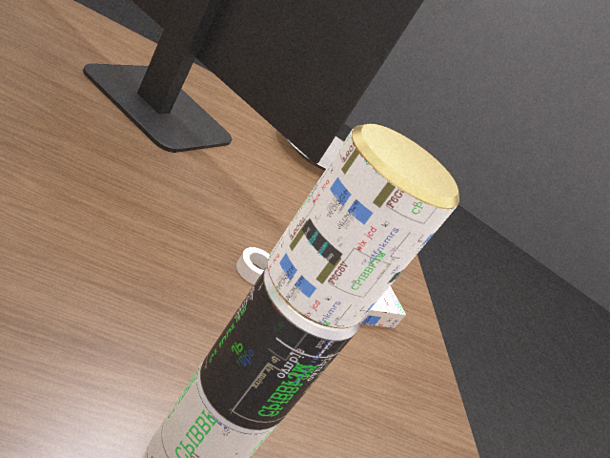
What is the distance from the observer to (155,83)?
2.919 feet

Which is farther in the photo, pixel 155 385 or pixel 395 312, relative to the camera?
pixel 395 312

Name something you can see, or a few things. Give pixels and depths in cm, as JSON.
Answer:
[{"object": "monitor", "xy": [261, 62], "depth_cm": 81.4}, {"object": "can", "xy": [360, 226], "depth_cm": 31.0}]

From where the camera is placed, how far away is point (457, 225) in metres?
3.58

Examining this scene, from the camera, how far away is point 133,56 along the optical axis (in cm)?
103.5

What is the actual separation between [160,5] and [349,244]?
0.72 meters

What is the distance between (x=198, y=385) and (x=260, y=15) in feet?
1.85

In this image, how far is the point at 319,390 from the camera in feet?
2.08

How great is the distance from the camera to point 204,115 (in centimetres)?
97.8

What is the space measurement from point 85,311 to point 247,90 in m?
0.42

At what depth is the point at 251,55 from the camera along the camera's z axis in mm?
820

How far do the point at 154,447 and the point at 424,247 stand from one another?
2733 mm

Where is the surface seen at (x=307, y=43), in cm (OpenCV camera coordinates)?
(0.3, -25.1, 77.0)

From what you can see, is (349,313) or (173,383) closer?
(349,313)

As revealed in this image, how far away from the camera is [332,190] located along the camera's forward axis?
1.044 feet

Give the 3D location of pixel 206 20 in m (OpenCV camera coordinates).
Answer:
(-0.144, -0.304, 0.829)

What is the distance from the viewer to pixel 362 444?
60.7 centimetres

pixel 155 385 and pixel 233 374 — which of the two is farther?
pixel 155 385
